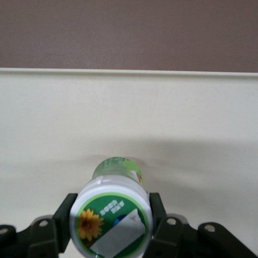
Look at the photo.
what is distance of the spot at <3, 16> to the camera
No need to be exact.
Depth: 22 centimeters.
How long would a straight line from the spot at <31, 191> to the green gum at <112, 215> be? No need to be exact.
~16 centimeters
What's the depth of the spot at <212, 16> in this frame? No need to be exact.
Around 22 centimeters.
